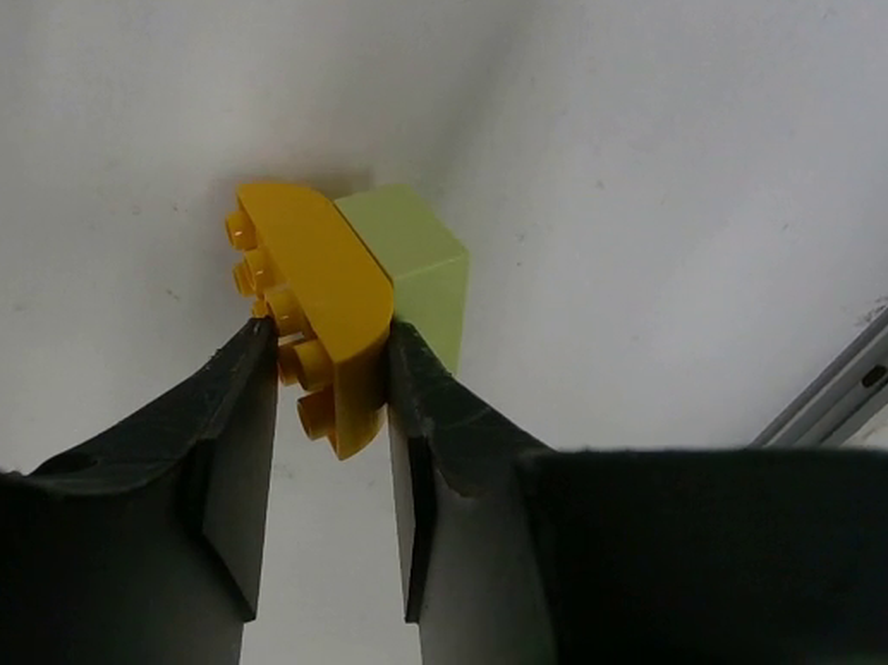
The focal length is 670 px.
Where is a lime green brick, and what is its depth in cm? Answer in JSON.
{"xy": [426, 262], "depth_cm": 14.3}
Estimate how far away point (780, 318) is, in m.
0.213
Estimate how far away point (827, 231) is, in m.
0.194
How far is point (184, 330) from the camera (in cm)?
20.6
